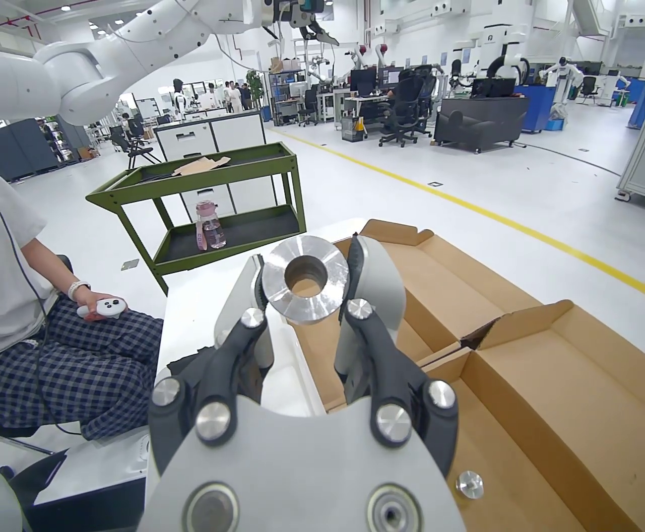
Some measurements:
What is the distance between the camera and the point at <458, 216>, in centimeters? It's about 183.8cm away.
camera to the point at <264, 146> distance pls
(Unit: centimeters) It's 108.5cm away.
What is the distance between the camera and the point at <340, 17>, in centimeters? The point at <340, 17> sits about 569.7cm away.
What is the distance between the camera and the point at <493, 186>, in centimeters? Roughly 223.3cm.
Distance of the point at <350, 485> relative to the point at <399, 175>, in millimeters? Just about 2972mm.
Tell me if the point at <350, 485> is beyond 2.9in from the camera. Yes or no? no
